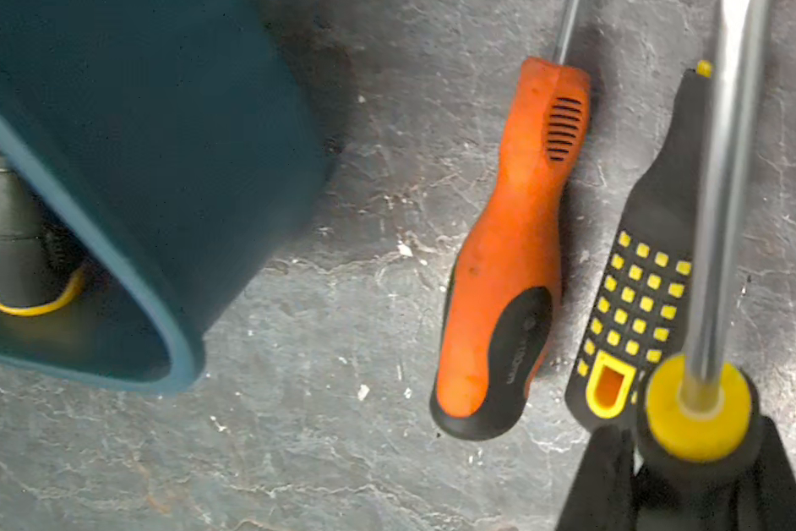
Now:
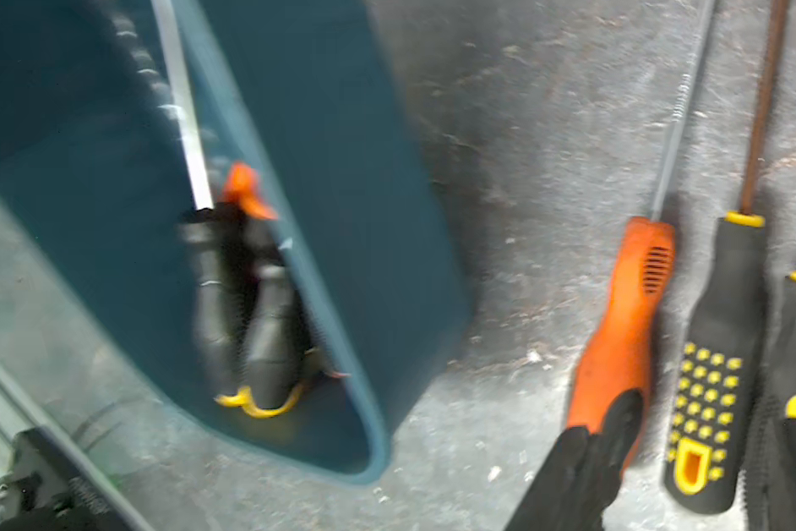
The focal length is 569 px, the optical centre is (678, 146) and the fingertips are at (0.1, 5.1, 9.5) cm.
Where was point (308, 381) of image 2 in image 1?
[84, 266]
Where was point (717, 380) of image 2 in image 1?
[657, 286]
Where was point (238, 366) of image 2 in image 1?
out of view
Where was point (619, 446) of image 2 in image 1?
[520, 359]
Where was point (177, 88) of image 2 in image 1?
out of view
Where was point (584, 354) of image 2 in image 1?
[467, 246]
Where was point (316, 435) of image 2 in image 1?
[106, 339]
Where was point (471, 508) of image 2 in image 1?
[336, 434]
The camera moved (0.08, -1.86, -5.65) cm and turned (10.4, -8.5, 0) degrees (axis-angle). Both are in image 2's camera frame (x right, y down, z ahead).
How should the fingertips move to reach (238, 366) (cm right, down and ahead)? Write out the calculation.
Same point in image 1: out of view, so can't triangulate
Estimated depth ≈ 23.7 cm
Right of the camera ≈ -18.4 cm
Down from the camera ≈ 8.6 cm
Offset = (right, down, depth) − fingertips = (-18.4, 8.6, 23.7) − (0.1, 5.1, 9.5) = (-18.5, 3.5, 14.2) cm
Would closing now pinch that exact spot? no
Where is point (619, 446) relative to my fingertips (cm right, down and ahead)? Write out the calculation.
Same point in image 1: (520, 359)
Lens distortion: small, but non-square pixels can throw off triangulation
Estimated depth ≈ 20.2 cm
Right of the camera ≈ -2.1 cm
Down from the camera ≈ 10.0 cm
Offset = (right, down, depth) − fingertips = (-2.1, 10.0, 20.2) − (0.1, 5.1, 9.5) = (-2.2, 4.9, 10.7) cm
Would closing now pinch that exact spot? no
